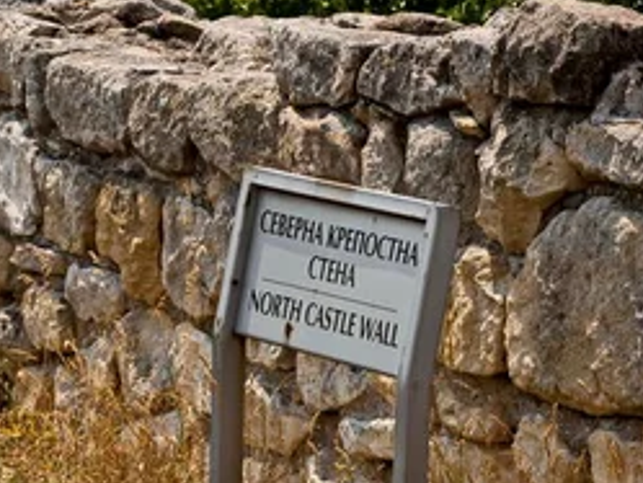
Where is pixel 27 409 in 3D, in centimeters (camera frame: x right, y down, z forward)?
(-77, 44, 559)

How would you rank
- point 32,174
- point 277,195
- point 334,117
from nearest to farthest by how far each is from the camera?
point 277,195
point 334,117
point 32,174

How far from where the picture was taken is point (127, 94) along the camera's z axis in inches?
209

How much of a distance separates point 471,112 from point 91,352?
1.51m

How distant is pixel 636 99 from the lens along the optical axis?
4101 millimetres

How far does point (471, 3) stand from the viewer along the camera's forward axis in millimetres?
15758

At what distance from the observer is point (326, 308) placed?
3.82 m

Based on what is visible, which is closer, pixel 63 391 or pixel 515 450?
pixel 515 450

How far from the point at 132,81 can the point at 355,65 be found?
2.81 feet

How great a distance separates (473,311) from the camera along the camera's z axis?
14.2ft

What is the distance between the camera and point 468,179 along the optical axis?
14.3 feet

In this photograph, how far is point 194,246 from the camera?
5.09 meters

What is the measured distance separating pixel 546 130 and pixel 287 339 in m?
0.70

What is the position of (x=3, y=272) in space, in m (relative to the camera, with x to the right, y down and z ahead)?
(-0.87, 0.08, 5.85)

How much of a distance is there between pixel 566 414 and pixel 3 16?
2513mm

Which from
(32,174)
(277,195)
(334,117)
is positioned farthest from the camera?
(32,174)

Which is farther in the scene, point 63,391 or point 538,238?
point 63,391

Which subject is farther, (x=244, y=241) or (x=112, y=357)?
(x=112, y=357)

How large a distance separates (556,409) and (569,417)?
0.06 m

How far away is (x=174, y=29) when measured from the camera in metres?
6.07

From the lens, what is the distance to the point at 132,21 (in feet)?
20.3

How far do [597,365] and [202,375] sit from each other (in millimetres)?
1291

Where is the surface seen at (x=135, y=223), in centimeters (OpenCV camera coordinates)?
(-46, -4, 531)
